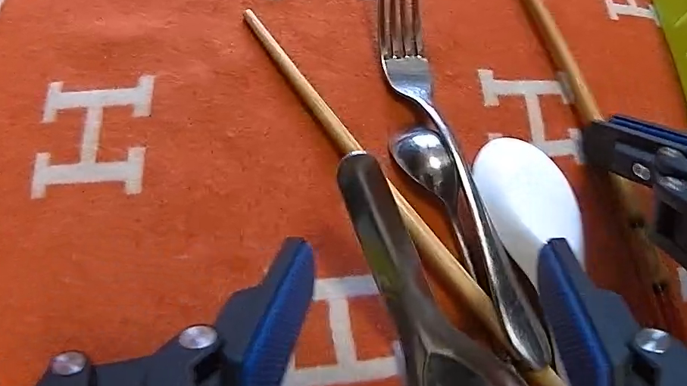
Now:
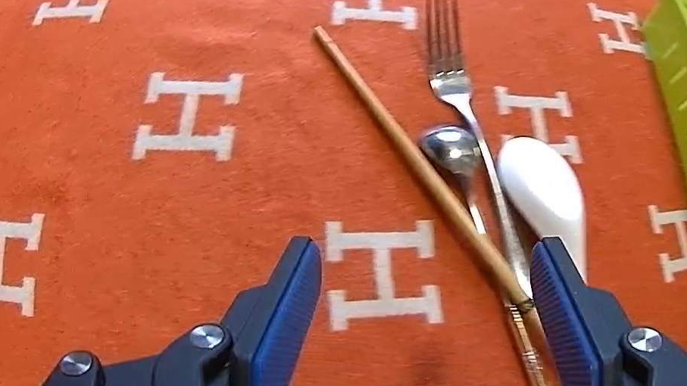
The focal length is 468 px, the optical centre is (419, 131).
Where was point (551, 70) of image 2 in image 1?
[547, 43]
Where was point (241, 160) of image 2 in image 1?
[154, 192]
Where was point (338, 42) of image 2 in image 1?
[272, 23]
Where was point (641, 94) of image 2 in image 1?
[653, 70]
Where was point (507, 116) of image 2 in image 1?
[494, 108]
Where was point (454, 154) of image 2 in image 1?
[434, 163]
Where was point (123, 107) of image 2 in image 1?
[21, 131]
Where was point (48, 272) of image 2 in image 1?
out of view
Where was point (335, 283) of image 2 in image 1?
hidden
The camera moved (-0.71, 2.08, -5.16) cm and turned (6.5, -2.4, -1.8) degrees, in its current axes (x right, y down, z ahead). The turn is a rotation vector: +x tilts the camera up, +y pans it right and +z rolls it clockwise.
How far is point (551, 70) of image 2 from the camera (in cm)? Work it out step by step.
In image 1: (547, 43)
Lens distortion: small
Corrected for the turn = (547, 43) rotated by (-6.5, 2.4, 1.8) degrees = (568, 101)
Shift in y = 101 - 70 = 31 px
Pixels from centre = 101 - 131 = -30 px
Depth = (focal length * move down - pixels from centre * move ahead) / shift = (468 * 2.08 - (-30) * (-5.16)) / 31 = (973.44 - 154.8) / 31 = 818.64 / 31 = 26.4 cm
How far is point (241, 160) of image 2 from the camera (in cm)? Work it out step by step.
In image 1: (154, 192)
Lens distortion: too large to triangulate
Estimated depth: about 19.0 cm
